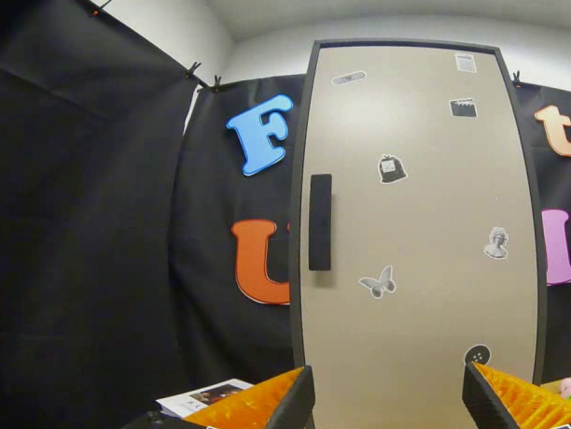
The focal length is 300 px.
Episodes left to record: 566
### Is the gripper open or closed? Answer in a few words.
It is open

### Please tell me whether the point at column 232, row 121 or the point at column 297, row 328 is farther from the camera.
point at column 232, row 121

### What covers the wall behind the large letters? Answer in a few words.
Black fabric

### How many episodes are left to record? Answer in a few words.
566 episodes

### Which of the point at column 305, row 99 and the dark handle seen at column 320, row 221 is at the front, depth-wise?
dark handle seen at column 320, row 221

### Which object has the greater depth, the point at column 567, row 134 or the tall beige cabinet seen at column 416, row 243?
point at column 567, row 134

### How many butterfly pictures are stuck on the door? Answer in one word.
One

